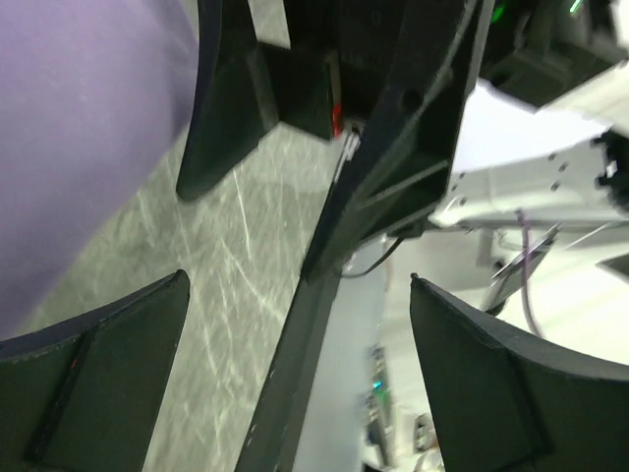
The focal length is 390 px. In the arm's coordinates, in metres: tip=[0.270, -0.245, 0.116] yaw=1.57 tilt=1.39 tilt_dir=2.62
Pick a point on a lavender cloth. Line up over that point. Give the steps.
Lavender cloth: at (99, 74)
Where the gripper would land: (96, 283)
Gap right in the picture ~ -0.014 m
Gap up in the picture ~ 0.102 m
Picture right, in the arm's axes = (cos(yaw), sin(yaw)) = (cos(1.57), sin(1.57)) = (0.001, 1.000)
Picture up, in the arm's axes = (-sin(yaw), cos(yaw)) = (-1.000, 0.001)
Move = gap right * picture right + gap up * picture up = -0.014 * (0.001, 1.000) + 0.102 * (-1.000, 0.001) = (-0.102, -0.014) m
Goal = tip + move = (0.270, -0.245) + (-0.102, -0.014) = (0.168, -0.259) m
Distance to move = sqrt((-0.102)**2 + (-0.014)**2) = 0.103 m
Lined up already (within 0.02 m)? 0.103 >= 0.02, so no
